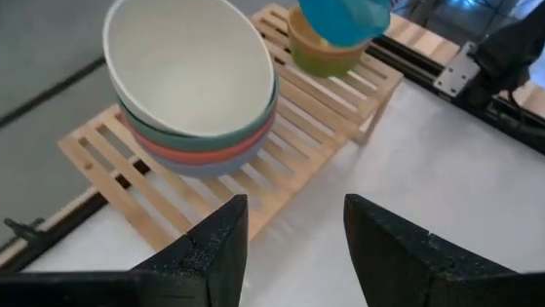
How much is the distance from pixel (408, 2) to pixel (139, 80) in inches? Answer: Measured point to point, pixel (408, 2) and pixel (139, 80) are 107 inches apart.
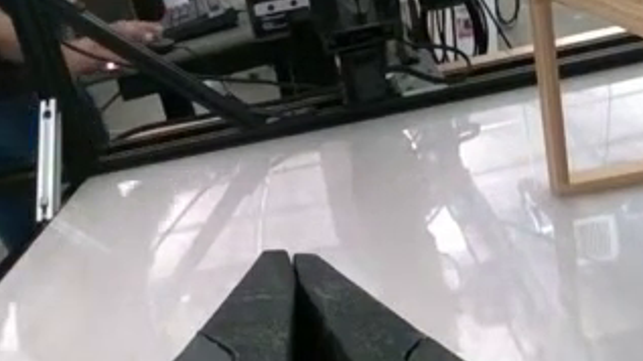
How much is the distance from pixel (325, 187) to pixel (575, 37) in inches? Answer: Measured point to point, pixel (325, 187) and pixel (575, 37) are 14 inches apart.
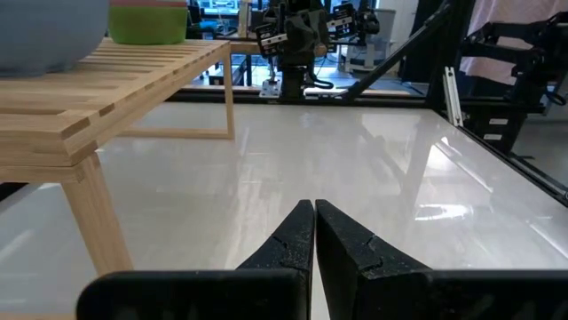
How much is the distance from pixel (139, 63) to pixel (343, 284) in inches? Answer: Measured point to point, pixel (139, 63) and pixel (343, 284) are 12 inches apart.
